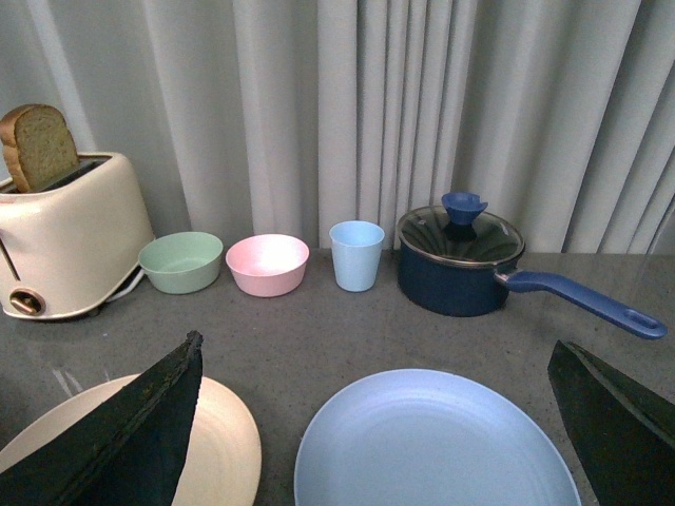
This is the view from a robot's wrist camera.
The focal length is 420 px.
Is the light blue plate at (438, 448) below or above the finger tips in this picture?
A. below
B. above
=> A. below
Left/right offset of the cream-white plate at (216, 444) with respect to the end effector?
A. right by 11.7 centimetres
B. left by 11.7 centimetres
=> B. left by 11.7 centimetres
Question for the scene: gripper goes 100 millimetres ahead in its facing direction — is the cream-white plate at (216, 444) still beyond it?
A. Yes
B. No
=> A. Yes
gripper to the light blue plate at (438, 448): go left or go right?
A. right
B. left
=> A. right
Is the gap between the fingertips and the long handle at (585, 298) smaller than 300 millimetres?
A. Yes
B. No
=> B. No
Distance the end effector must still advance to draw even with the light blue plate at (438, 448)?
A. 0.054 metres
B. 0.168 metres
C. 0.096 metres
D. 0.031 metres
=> B. 0.168 metres
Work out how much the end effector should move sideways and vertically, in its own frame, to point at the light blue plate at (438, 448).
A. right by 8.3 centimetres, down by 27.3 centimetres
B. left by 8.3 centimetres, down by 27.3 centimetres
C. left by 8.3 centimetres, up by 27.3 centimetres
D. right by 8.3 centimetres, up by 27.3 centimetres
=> A. right by 8.3 centimetres, down by 27.3 centimetres
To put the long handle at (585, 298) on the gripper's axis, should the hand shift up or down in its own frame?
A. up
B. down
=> B. down
